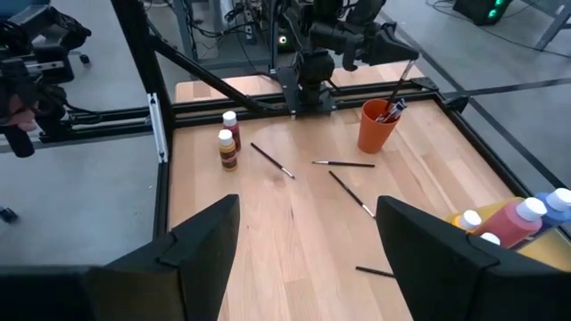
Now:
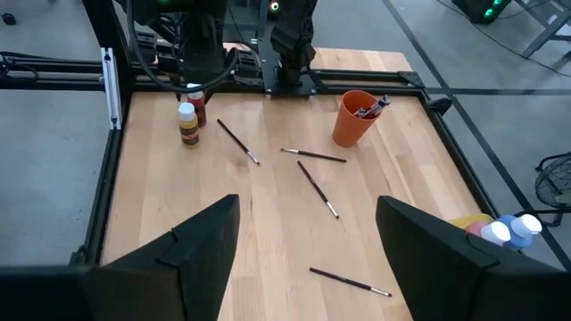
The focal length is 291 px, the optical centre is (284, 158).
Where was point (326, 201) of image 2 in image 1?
[361, 204]
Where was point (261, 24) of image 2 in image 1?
[273, 57]
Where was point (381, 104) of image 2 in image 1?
[399, 108]
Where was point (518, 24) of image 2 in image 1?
[525, 19]
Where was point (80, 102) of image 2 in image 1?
[117, 151]
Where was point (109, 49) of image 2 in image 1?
[153, 94]
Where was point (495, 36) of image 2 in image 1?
[503, 34]
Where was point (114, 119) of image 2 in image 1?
[162, 154]
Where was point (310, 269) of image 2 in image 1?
[356, 268]
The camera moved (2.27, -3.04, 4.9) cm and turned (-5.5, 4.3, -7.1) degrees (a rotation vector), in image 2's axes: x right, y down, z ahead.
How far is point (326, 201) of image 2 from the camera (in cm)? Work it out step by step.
In image 1: (361, 204)
Lens distortion: small
Without the rotation = (361, 204) rotated by (5.5, -4.3, 7.1) degrees = (333, 183)
Parallax in y = 183 - 201 = -18 px
Pixels from centre = 183 - 158 = 25 px
Depth = (focal length × move down - pixels from centre × move ahead) / parallax = (291 × (-3.04) - 25 × 4.9) / (-18) = (-884.64 - 122.5) / (-18) = -1007.14 / (-18) = 56.0 cm
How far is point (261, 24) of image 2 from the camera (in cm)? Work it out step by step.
In image 1: (273, 57)
Lens distortion: small
Without the rotation = (273, 57) rotated by (5.5, -4.3, 7.1) degrees = (265, 22)
Parallax in x = 265 - 261 = 4 px, too small to triangulate
Estimated depth ≈ 197.6 cm
